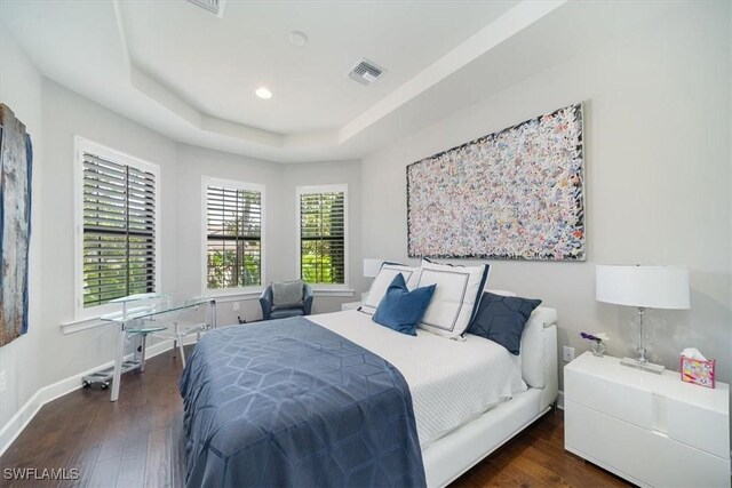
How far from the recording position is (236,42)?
7.39 ft

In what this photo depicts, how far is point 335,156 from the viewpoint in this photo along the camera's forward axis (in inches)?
172

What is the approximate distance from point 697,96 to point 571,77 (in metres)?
0.73

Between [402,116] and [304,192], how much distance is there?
215 centimetres

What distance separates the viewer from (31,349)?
7.36ft

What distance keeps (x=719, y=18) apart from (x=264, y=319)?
14.6 ft

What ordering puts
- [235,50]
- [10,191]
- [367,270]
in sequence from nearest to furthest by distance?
[10,191], [235,50], [367,270]

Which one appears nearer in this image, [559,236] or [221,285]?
[559,236]

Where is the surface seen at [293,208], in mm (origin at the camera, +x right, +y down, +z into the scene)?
(-1142, -558, 4719)

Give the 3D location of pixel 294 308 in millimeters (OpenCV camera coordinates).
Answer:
(-939, 841, 3941)

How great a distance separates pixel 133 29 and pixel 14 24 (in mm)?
601

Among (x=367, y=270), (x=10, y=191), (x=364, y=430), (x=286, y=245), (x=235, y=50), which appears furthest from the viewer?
(x=286, y=245)

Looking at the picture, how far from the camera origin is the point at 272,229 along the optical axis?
4.65m

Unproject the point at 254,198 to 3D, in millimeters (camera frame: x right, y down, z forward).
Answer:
(-1672, -686, 4500)

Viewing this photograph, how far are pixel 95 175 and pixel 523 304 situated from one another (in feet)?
12.5

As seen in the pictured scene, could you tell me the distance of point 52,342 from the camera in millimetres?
2455

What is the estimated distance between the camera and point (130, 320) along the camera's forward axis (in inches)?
103

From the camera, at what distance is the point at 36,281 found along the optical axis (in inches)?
90.9

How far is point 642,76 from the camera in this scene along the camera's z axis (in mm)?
1892

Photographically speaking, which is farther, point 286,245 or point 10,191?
point 286,245

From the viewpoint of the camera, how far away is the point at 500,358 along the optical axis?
1.80 metres

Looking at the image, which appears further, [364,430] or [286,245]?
[286,245]

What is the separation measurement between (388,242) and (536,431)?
2481 mm
